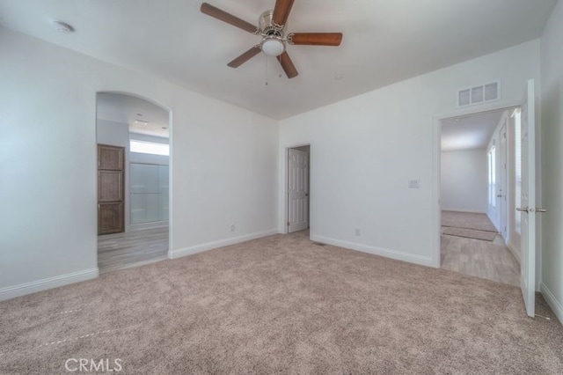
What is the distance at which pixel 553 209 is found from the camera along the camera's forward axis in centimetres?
204

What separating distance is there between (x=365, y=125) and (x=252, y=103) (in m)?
2.20

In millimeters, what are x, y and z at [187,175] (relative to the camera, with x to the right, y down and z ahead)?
(-1627, -206, 3742)

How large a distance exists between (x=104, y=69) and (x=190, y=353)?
11.6 feet

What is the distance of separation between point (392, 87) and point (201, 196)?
12.3 ft

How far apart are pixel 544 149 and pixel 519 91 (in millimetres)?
786

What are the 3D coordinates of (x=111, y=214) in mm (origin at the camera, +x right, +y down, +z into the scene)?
(-4310, 679, 5457)

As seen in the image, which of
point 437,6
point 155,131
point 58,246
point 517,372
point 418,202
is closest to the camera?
point 517,372

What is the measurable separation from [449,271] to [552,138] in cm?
187

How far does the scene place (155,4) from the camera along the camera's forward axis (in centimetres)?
197

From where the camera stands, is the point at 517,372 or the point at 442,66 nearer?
the point at 517,372

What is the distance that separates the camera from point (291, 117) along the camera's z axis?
5148mm

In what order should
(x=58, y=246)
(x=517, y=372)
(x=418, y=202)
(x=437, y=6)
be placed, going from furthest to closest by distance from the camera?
(x=418, y=202) → (x=58, y=246) → (x=437, y=6) → (x=517, y=372)

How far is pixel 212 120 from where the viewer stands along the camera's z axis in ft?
13.4

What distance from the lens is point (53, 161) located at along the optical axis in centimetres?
255

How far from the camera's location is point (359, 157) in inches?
155

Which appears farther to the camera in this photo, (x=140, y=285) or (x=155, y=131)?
(x=155, y=131)

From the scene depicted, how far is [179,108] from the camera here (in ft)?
11.9

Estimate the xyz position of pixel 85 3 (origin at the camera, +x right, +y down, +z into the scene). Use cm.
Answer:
(-178, -168, 196)

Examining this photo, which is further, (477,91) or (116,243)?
(116,243)

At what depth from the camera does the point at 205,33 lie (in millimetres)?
2336

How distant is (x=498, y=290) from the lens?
2.44 m

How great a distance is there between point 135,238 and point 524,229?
644 centimetres
